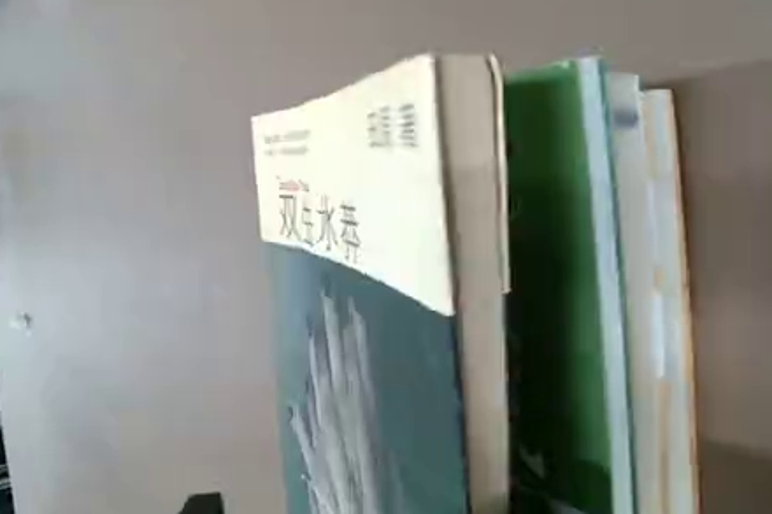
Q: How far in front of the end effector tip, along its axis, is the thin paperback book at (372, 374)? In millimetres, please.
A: approximately 34 mm
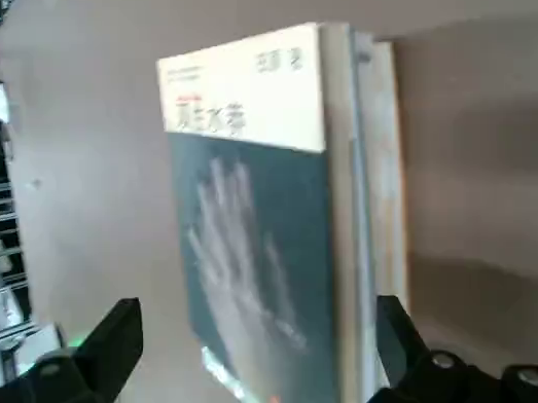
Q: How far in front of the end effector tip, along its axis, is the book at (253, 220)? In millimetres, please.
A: approximately 61 mm
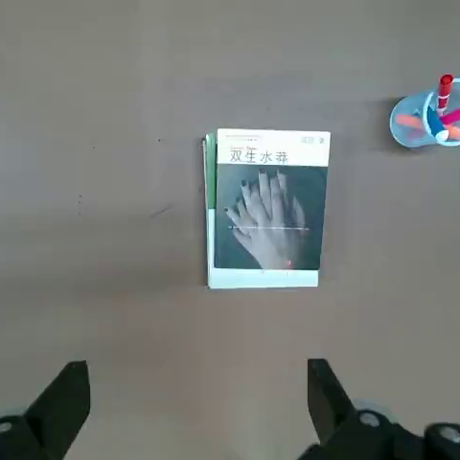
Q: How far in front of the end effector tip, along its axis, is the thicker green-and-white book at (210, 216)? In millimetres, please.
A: approximately 424 mm
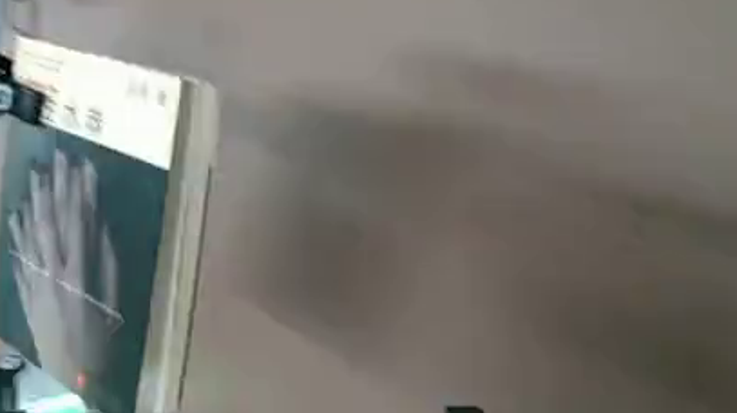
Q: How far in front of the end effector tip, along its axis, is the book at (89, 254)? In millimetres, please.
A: approximately 274 mm
